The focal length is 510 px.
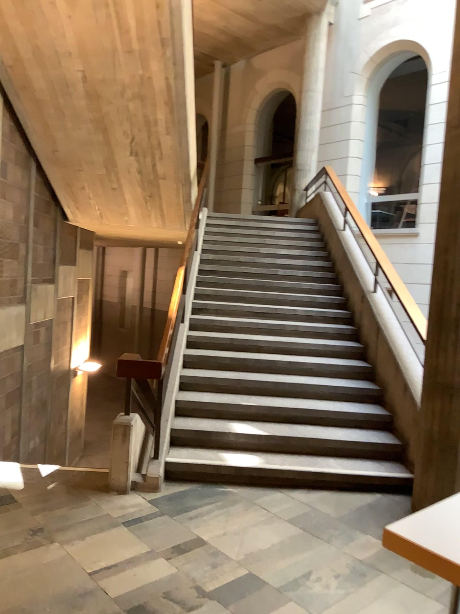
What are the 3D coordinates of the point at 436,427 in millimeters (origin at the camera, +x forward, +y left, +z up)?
(3402, -1393, -851)

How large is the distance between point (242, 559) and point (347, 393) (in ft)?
7.25

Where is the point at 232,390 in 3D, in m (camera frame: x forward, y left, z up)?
(4.66, -0.03, -0.83)

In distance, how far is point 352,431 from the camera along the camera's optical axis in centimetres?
432

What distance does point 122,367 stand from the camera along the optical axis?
3.97 metres

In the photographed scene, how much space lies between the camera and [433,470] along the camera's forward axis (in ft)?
11.3

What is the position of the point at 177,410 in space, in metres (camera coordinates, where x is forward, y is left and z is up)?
(4.40, 0.45, -0.96)

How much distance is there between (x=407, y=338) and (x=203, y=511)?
2.34 m

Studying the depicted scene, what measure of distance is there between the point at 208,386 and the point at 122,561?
2079mm

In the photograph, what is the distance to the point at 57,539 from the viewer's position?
2.90 meters

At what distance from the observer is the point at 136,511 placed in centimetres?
331

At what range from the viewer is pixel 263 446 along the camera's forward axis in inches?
166

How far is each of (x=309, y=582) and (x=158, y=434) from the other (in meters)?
1.77

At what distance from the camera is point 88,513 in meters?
3.23

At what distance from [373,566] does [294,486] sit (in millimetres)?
1063

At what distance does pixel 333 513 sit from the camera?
3.47 metres

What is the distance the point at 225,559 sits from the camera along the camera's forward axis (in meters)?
2.83
